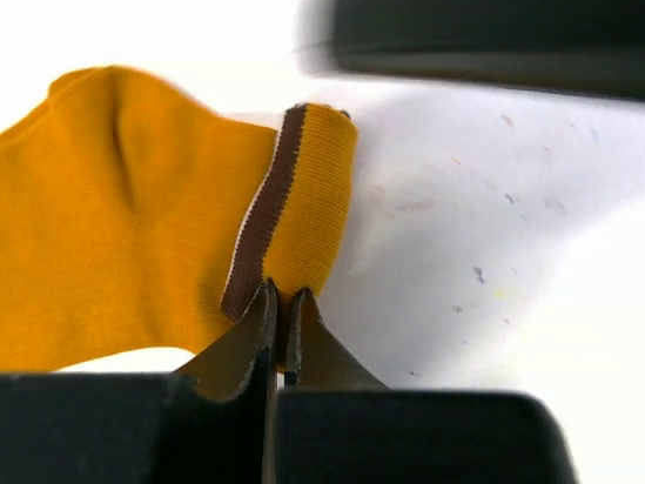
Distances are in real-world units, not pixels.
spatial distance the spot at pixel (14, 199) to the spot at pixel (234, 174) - 74 millimeters
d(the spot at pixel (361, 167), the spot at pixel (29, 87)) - 120 millimeters
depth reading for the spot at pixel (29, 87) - 154 millimeters
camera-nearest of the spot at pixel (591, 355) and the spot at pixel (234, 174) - The spot at pixel (234, 174)
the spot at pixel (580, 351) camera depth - 196 millimeters
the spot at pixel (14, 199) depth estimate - 151 millimeters
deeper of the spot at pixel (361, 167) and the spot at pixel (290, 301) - The spot at pixel (361, 167)
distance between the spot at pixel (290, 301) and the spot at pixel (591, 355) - 144 millimeters
